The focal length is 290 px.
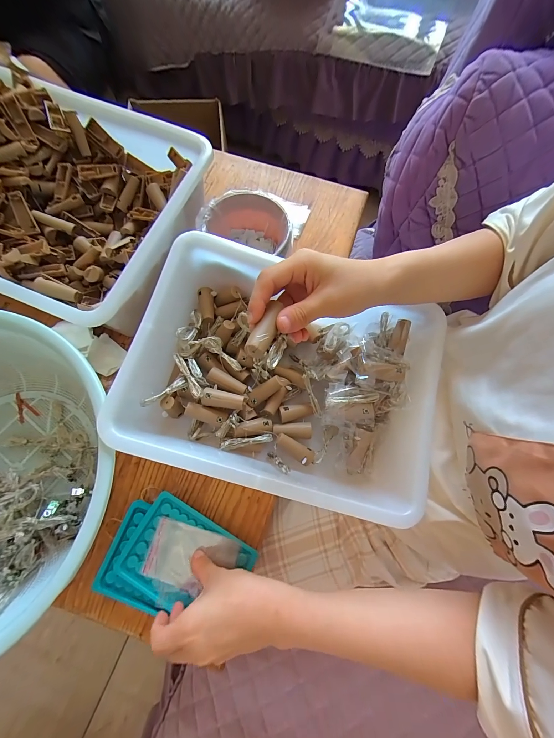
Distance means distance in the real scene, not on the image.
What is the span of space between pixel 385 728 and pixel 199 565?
32.7 centimetres

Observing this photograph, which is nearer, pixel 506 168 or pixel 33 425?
pixel 506 168

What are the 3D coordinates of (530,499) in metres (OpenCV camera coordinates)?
(0.169, 0.087, 0.190)

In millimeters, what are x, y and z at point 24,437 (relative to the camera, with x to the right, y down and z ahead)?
(-323, 87, 365)

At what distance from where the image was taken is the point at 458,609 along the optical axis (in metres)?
0.252

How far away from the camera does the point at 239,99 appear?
992mm

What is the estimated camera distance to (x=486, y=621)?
0.746 ft

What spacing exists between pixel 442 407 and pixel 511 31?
46.8 centimetres

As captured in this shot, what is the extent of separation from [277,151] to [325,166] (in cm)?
25.3

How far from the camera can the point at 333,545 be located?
0.358 m

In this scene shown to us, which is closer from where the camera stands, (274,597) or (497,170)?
(274,597)

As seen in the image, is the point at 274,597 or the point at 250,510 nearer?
the point at 274,597

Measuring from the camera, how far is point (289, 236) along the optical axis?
0.373 meters

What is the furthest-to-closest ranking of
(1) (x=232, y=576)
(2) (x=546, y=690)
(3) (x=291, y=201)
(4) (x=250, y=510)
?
(3) (x=291, y=201) > (4) (x=250, y=510) > (1) (x=232, y=576) > (2) (x=546, y=690)

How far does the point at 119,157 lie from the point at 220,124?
2.359 feet

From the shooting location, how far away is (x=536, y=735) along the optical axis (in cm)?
18.1

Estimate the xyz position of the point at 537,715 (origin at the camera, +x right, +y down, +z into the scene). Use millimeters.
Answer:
(166, 222, 183)

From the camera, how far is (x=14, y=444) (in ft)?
1.161

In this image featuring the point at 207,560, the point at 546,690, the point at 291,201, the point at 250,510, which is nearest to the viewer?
the point at 546,690

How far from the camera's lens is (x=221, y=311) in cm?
38.7

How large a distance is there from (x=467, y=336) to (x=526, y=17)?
0.400m

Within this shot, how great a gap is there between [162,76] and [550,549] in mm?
1415

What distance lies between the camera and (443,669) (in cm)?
22.7
